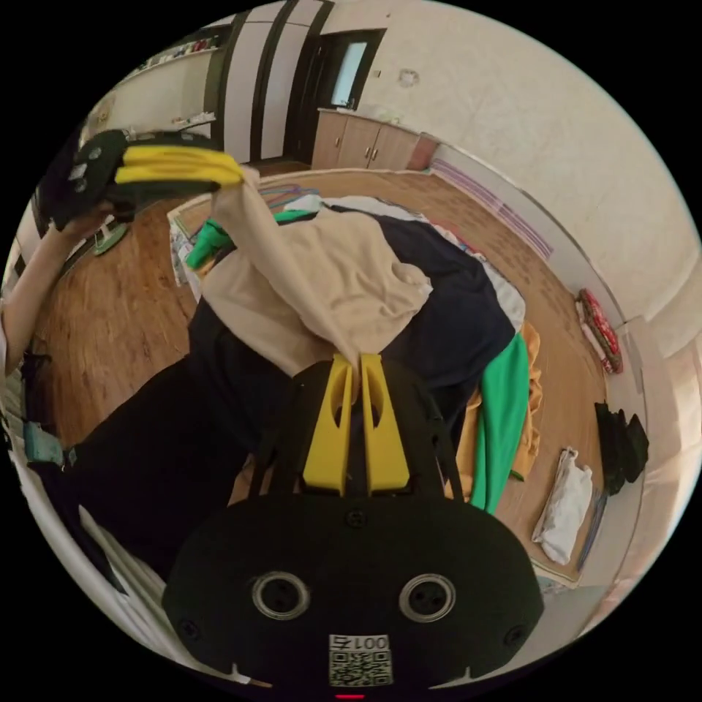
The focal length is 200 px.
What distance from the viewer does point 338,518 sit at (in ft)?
0.144

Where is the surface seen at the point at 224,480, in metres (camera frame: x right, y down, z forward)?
(-0.162, 0.154, 0.201)

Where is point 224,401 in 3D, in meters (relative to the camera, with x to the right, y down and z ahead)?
(-0.142, 0.047, 0.198)

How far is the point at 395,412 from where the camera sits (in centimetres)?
8.0

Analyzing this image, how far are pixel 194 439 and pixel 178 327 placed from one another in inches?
38.06

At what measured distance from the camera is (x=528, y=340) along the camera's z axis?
0.390 m

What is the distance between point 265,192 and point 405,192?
0.675 m

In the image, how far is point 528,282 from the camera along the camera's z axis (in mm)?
749

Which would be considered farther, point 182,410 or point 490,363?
point 490,363

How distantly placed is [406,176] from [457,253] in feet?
3.548

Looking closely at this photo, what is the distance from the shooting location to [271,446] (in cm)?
6.8

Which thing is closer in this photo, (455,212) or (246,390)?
(246,390)

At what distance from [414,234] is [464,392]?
39.0 cm

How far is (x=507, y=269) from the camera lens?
713 millimetres

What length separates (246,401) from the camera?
19.6 cm

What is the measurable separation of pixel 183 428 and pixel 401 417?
23.9cm

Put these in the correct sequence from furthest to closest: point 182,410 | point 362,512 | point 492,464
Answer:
1. point 492,464
2. point 182,410
3. point 362,512

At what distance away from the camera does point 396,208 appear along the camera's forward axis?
1.609 feet

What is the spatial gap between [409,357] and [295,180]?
817 mm

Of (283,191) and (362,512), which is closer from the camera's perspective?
(362,512)

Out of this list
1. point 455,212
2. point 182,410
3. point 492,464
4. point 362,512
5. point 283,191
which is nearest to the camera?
point 362,512

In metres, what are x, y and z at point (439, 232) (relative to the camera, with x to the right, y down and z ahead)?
(0.241, -0.348, 0.479)

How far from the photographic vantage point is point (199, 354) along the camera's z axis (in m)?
0.212
